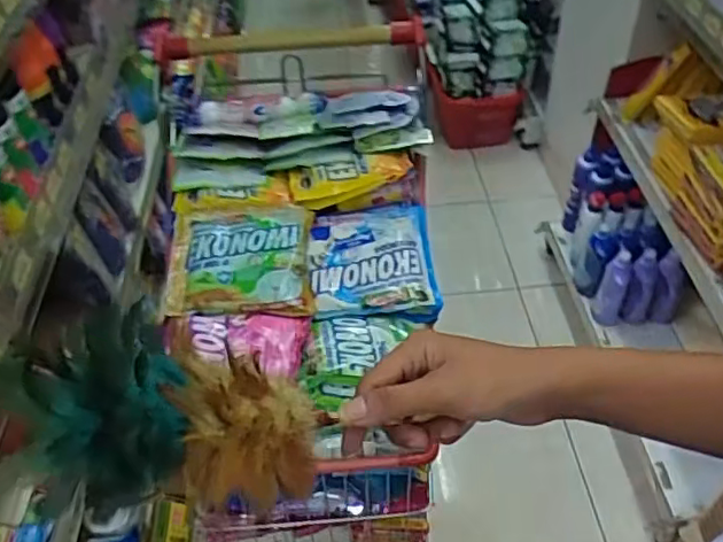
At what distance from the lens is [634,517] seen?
1.402 metres

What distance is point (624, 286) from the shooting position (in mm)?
1638

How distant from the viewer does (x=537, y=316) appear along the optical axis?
205.7cm

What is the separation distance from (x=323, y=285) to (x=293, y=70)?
388 mm

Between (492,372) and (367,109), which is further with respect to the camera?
(367,109)

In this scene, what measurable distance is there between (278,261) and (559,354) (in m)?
0.472

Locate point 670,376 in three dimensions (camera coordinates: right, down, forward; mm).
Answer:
(186, 63, 399)

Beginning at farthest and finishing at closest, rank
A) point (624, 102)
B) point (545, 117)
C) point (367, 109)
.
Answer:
point (545, 117) > point (624, 102) > point (367, 109)

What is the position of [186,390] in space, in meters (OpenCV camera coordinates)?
(-0.094, 0.064, 0.357)

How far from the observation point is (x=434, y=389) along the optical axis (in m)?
0.399

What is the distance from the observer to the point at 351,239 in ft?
2.925

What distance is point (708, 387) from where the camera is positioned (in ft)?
1.290

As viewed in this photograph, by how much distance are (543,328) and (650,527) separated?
2.485 feet

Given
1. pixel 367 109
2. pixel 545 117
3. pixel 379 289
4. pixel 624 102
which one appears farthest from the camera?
pixel 545 117

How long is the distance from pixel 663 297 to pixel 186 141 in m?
1.266

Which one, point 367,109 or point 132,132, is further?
point 132,132

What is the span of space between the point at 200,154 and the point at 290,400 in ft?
2.128

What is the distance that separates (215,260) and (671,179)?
3.427 ft

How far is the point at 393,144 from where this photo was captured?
37.34 inches

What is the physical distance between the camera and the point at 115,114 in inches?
51.15

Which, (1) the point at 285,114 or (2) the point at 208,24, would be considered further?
(2) the point at 208,24

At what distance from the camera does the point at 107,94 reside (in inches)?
49.65

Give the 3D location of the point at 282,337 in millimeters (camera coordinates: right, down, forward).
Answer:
(-89, 75, 755)
